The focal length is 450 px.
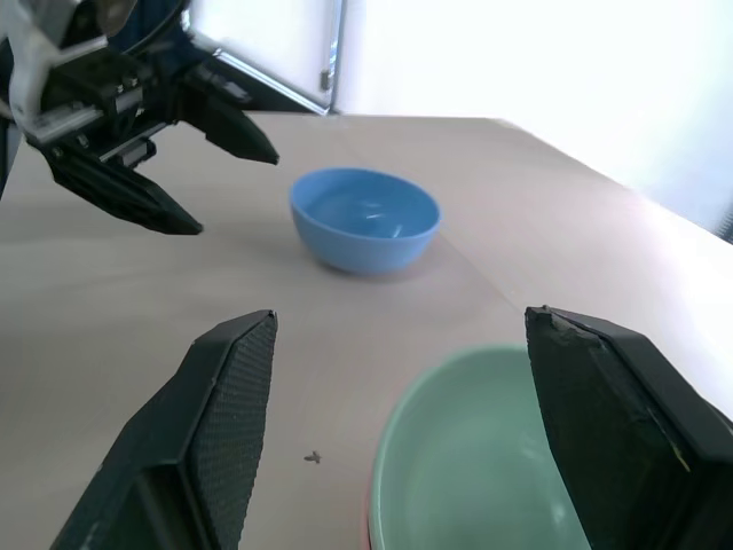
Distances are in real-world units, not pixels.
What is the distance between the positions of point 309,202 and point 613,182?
1.914ft

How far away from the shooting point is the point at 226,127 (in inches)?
10.98

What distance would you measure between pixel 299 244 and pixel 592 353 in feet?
1.101

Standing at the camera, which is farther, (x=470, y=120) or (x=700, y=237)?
(x=470, y=120)

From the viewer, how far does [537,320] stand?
0.315 feet

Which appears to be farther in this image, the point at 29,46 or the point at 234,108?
the point at 234,108

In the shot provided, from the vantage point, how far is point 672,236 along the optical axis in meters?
0.575

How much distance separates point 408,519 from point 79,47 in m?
0.264

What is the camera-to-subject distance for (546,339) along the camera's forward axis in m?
0.090

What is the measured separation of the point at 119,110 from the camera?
0.765ft

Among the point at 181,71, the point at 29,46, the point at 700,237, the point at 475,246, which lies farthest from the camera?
the point at 700,237

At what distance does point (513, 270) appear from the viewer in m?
0.425

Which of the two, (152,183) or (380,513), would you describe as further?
(152,183)

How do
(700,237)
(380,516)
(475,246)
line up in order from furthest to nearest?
(700,237) → (475,246) → (380,516)

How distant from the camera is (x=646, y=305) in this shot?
0.420 meters

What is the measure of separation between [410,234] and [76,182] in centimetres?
25.3

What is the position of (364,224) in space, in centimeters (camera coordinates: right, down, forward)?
(0.3, -4.7, 41.0)

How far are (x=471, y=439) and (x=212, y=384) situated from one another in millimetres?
157

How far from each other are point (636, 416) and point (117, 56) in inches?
10.77

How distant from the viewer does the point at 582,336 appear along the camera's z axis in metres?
0.077

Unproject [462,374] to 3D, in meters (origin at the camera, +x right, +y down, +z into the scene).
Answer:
(0.041, 0.040, 0.184)

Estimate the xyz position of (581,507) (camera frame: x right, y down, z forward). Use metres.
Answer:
(0.036, 0.038, 0.074)

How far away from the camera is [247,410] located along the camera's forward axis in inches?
3.12
